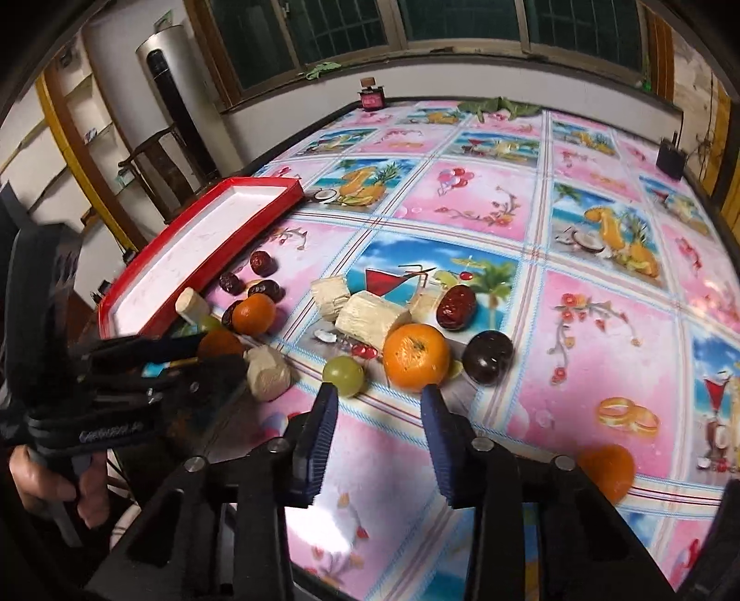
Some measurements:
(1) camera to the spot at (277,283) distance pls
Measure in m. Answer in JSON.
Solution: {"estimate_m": 0.223}
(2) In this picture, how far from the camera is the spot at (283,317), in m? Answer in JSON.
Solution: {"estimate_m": 0.211}
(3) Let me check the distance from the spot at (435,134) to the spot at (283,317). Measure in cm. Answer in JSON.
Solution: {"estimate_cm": 37.6}
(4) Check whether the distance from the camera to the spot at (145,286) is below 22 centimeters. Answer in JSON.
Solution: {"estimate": false}
